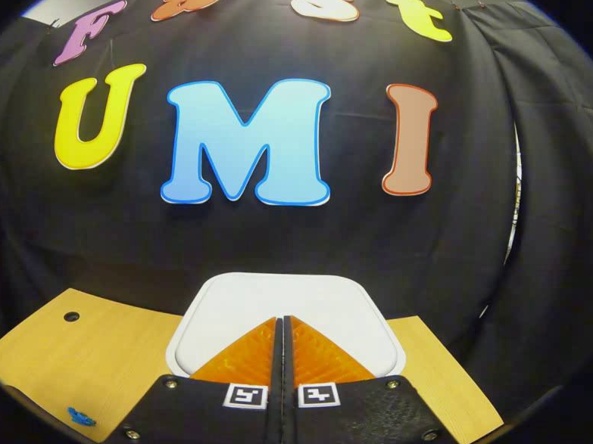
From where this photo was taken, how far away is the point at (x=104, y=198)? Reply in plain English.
The z-distance from the camera to the point at (x=104, y=198) is 43.1 cm.
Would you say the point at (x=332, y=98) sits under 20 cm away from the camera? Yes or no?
No
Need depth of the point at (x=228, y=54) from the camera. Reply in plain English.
Seen from the camera, the point at (x=228, y=54) lies at a depth of 39.4 cm.
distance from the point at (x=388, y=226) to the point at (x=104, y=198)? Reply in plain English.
From the point at (x=388, y=226) to the point at (x=104, y=198) it is 66.4 cm.
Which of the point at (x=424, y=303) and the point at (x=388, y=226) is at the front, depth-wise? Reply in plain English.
Of the point at (x=424, y=303) and the point at (x=388, y=226), the one in front from the camera's view is the point at (x=388, y=226).
